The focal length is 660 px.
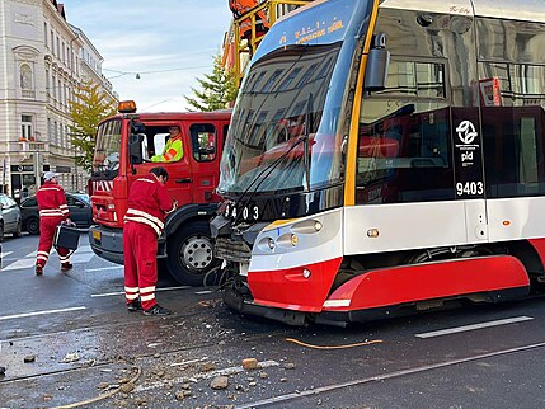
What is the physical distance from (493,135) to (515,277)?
1515mm

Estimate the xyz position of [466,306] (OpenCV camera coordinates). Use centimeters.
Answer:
(222, 117, 782)

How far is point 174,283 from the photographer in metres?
9.87

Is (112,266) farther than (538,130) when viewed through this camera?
Yes

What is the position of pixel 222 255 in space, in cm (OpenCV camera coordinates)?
(-54, 56, 721)

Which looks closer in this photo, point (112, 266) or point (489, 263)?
point (489, 263)

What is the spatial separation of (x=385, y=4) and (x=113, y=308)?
16.0ft

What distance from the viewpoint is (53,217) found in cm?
1168

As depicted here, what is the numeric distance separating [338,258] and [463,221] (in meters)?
1.52

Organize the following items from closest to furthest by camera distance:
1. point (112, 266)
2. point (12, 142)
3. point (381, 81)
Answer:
point (381, 81) → point (112, 266) → point (12, 142)

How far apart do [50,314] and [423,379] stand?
189 inches

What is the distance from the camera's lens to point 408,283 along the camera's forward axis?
258 inches

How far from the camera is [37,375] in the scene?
5537mm

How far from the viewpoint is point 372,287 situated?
20.7ft

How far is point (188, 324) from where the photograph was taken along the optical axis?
721 cm

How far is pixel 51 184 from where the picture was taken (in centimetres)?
1192

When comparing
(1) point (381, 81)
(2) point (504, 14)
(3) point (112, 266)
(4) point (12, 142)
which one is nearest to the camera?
(1) point (381, 81)

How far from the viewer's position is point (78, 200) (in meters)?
21.4

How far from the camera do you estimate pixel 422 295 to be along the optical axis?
21.8 ft

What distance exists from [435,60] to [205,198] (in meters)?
4.18

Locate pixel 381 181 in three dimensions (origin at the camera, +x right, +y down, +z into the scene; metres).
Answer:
(1.04, -0.22, 6.42)

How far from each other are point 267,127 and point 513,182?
2699 millimetres

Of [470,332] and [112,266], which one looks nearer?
[470,332]
